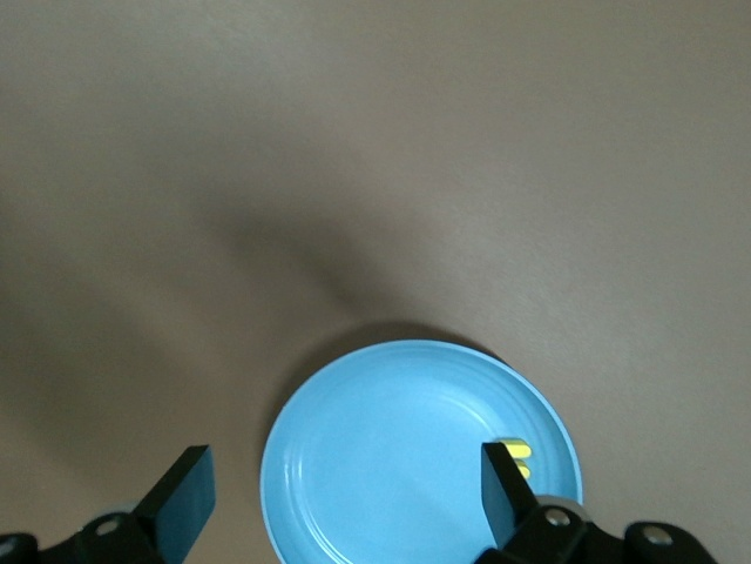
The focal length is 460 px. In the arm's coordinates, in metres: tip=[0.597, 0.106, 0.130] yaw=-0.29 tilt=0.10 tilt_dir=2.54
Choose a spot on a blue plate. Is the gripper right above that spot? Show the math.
Blue plate: at (371, 464)
Going straight down, the gripper lands at: (377, 364)
Error right in the image ≈ -0.005 m
Error up in the image ≈ -0.070 m
Image right, in the arm's axes = (cos(yaw), sin(yaw)) = (cos(-0.29), sin(-0.29)) = (0.958, -0.286)
Image up, in the arm's axes = (-sin(yaw), cos(yaw)) = (0.286, 0.958)
Move = error right · image right + error up · image up = -0.005 · (0.958, -0.286) + (-0.070) · (0.286, 0.958) = (-0.025, -0.066) m
Goal = tip + move = (0.597, 0.106) + (-0.025, -0.066) = (0.572, 0.040) m
Distance to move = √((-0.025)² + (-0.066)²) = 0.071 m
Lined up (within 0.02 m)? 0.071 ≥ 0.02, so no
